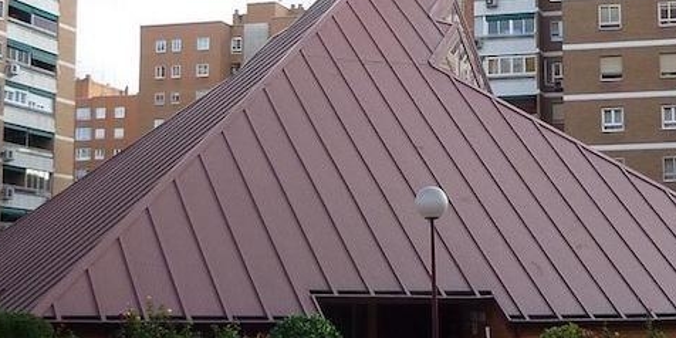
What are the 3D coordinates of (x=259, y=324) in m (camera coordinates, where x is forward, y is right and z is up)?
(22.96, -1.46, -2.87)

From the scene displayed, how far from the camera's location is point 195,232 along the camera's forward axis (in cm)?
2424

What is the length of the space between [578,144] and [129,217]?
11659mm

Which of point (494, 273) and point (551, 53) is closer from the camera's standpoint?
point (494, 273)

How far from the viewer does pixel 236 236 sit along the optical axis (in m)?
24.4

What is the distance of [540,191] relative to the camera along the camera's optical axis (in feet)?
91.9

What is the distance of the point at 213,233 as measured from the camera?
2435 cm

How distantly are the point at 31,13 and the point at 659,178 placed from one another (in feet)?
121

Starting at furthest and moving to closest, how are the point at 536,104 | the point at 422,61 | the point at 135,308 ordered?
the point at 536,104
the point at 422,61
the point at 135,308

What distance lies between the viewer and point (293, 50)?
2997 centimetres

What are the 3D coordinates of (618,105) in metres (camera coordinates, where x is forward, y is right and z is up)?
(56.17, 12.87, 2.89)

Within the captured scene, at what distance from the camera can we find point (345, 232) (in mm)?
25269

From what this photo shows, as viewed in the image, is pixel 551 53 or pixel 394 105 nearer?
pixel 394 105

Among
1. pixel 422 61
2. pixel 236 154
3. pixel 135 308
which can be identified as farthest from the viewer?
pixel 422 61

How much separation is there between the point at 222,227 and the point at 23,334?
5.15 metres

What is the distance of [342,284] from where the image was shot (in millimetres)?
24069

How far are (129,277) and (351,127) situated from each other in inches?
287

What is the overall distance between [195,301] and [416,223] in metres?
5.44

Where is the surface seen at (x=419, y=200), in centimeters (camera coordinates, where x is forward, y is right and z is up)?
(1890, 125, -49)

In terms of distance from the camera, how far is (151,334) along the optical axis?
21608mm

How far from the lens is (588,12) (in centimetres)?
5713

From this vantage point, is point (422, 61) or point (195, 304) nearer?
point (195, 304)

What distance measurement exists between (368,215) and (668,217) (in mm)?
7568
